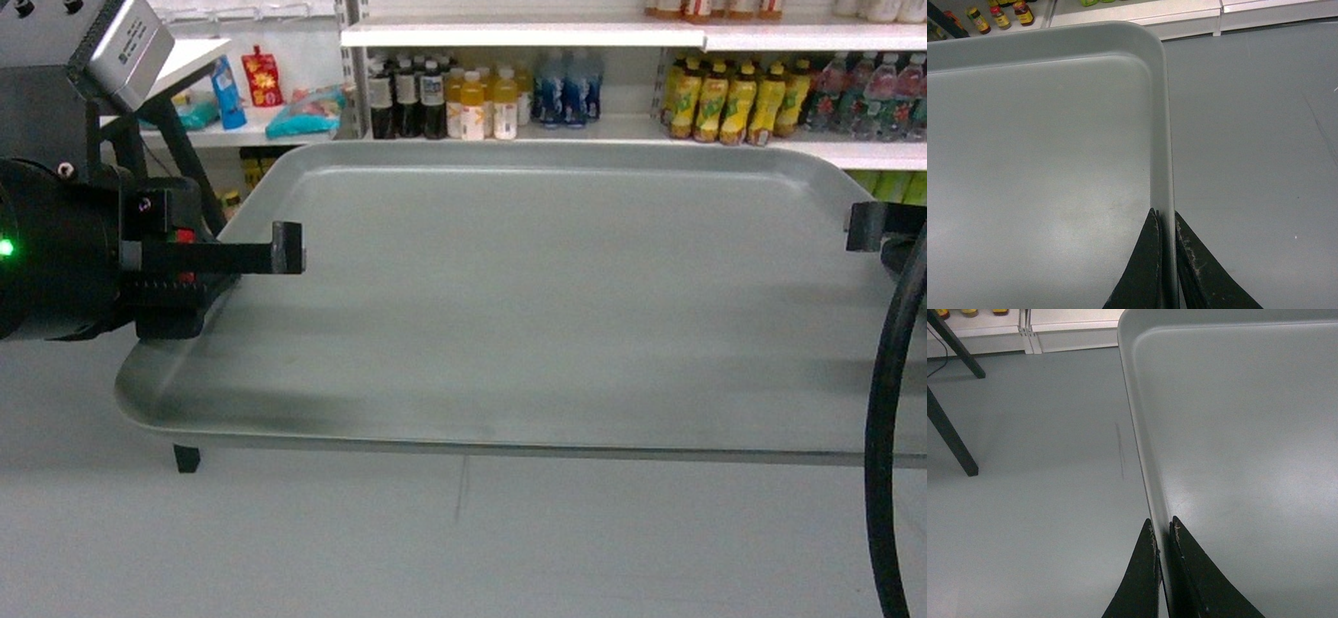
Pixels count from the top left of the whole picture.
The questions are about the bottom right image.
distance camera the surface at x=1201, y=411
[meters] approximately 0.133 m
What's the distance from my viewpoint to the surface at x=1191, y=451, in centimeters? approximately 12.0 cm
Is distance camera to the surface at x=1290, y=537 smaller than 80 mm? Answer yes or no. no
